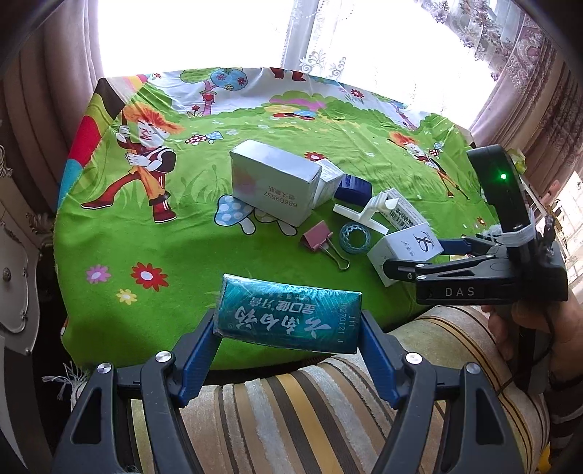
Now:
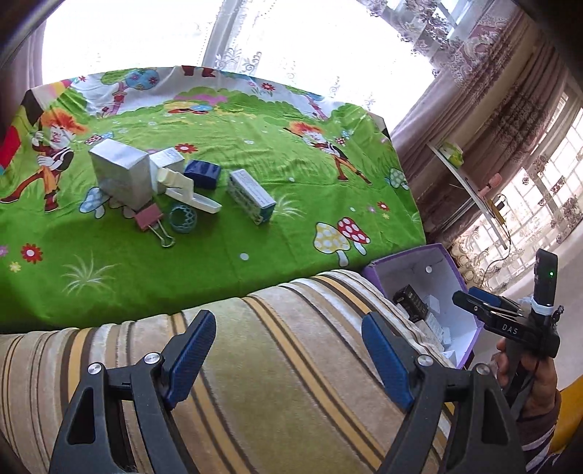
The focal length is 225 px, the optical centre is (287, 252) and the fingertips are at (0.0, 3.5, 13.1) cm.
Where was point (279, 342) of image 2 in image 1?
[475, 356]
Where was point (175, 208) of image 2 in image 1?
[353, 229]
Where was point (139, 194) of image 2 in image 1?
[305, 209]
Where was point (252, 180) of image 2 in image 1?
[406, 201]
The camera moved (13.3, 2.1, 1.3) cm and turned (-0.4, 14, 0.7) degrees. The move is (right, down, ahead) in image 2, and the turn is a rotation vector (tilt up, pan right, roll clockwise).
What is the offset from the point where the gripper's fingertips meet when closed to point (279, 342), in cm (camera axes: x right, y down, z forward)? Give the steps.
Same point in image 1: (475, 356)
Lens distortion: too large to triangulate
Depth: about 14.3 cm
Right of the camera: about -0.5 cm
Down from the camera: about 6.1 cm
From the fingertips = (right, down, depth) - fingertips = (-0.5, 6.1, 14.3) - (0.0, 3.5, 13.1) = (-0.5, 2.6, 1.2) cm
Between the fingers? no
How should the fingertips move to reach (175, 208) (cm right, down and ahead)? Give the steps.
Same point in image 1: (353, 229)
Lens distortion: too large to triangulate
Depth: about 21.9 cm
Right of the camera: about -12.1 cm
Down from the camera: about -4.7 cm
From the fingertips = (right, down, depth) - fingertips = (-12.1, -4.7, 21.9) - (0.0, 3.5, 13.1) = (-12.1, -8.2, 8.8) cm
Between the fingers? no
